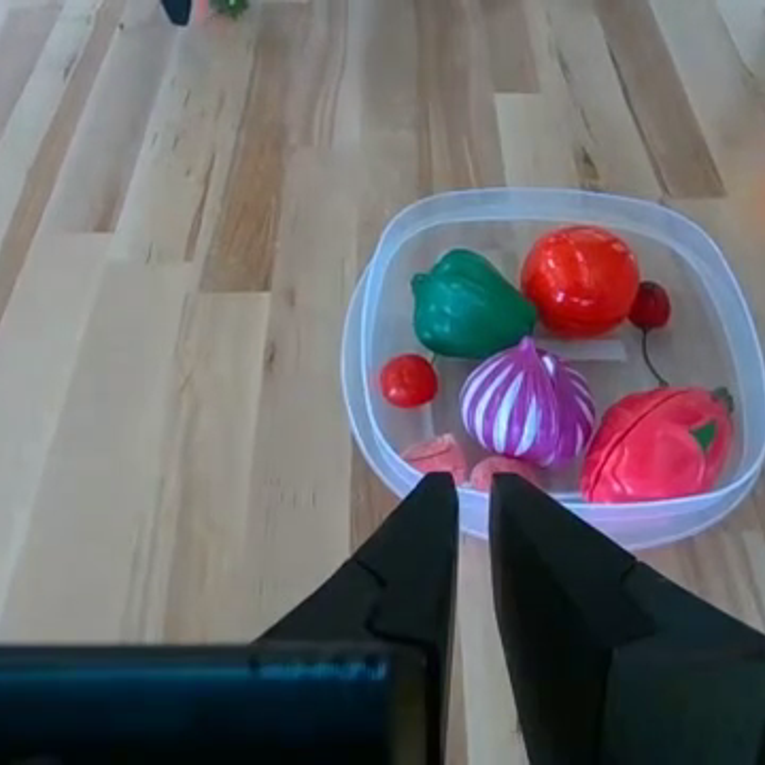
Please determine how far apart the red pepper-shaped toy near 659,445 and the smooth round red tomato toy near 581,277 are. A rough figure will do. Reply in plain English.
Roughly 87 millimeters.
Planning a pinch grasp on the smooth round red tomato toy near 581,277: how wide is it? A rough figure will do. Reply in plain English.
About 53 millimeters, judging by the image.
How wide does the hand have to open to take the red pepper-shaped toy near 659,445? A rough figure will do. Reply in plain English.
I'd put it at 54 millimeters.
Tell me the distance from the viewpoint to the smooth round red tomato toy near 581,277. A rough figure will do. Reply in plain English.
310 millimeters, roughly.
The green pepper-shaped toy near 468,302 is how far from the small red ball near 406,381? A rough figure will do. Reply in plain English.
Estimated: 45 millimeters.
How wide does the ribbed magenta onion toy near 528,400 measure? A rough figure will do. Reply in plain English.
About 55 millimeters across.
Identify the one closer to the camera: the red pepper-shaped toy near 659,445 or the green pepper-shaped toy near 468,302. Reply in plain English.
The red pepper-shaped toy.
